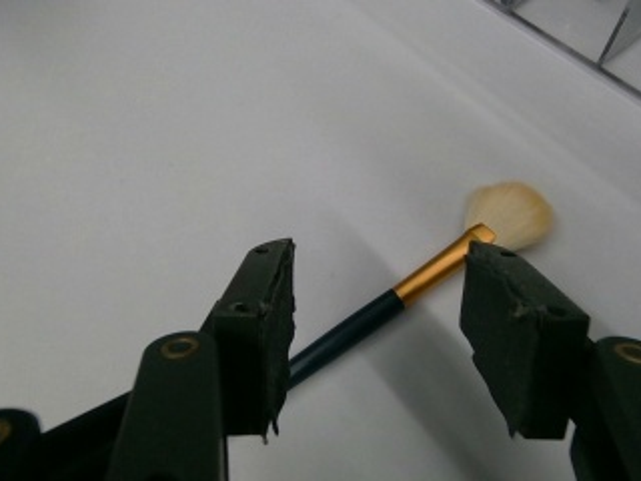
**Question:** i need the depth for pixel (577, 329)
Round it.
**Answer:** 0.07 m

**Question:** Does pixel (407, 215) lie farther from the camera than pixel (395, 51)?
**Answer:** no

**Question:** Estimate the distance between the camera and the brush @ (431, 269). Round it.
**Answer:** 0.14 m

